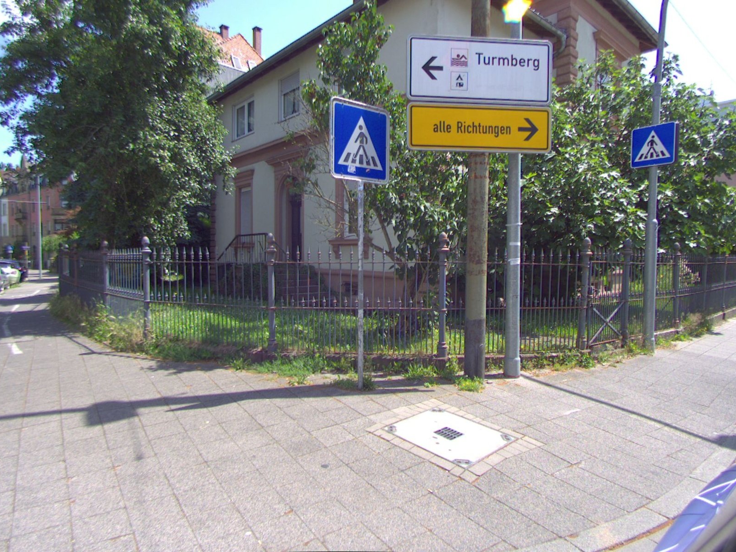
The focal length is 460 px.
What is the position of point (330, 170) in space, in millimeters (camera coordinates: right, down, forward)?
(-389, -1055, 4736)

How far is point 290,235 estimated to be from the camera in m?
15.1

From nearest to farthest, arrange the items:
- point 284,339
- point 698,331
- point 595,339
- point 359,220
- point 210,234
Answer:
1. point 284,339
2. point 595,339
3. point 359,220
4. point 698,331
5. point 210,234

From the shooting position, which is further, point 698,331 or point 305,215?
point 305,215

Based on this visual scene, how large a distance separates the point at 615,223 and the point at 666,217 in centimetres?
163

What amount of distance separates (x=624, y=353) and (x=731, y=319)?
628 cm

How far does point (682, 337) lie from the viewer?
844cm

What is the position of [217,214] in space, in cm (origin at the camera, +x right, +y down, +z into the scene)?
(-610, -240, 1813)

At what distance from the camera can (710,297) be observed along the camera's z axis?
10319mm

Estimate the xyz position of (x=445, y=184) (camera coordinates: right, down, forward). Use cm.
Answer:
(121, -140, 729)

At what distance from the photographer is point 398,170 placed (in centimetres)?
750

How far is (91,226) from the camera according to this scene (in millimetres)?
9622

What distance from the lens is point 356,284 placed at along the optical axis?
40.7 feet

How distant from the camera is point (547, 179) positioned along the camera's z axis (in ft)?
31.8

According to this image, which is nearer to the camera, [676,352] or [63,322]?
[676,352]

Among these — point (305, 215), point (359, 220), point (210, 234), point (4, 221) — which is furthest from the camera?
point (4, 221)

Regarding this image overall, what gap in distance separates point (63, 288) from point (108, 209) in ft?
12.8

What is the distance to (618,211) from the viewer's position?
858 cm

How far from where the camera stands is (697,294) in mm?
9349

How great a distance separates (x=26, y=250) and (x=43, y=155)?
7397cm

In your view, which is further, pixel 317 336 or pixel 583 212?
pixel 583 212

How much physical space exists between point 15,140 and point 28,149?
1081mm

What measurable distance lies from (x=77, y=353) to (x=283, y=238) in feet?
29.7
